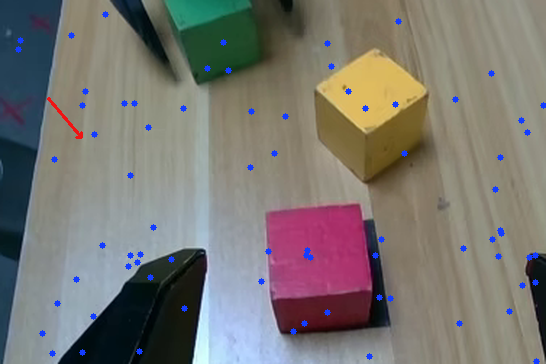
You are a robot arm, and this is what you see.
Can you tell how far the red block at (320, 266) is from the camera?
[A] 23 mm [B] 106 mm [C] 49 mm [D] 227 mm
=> D
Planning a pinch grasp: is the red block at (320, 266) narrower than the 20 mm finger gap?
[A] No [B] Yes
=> A
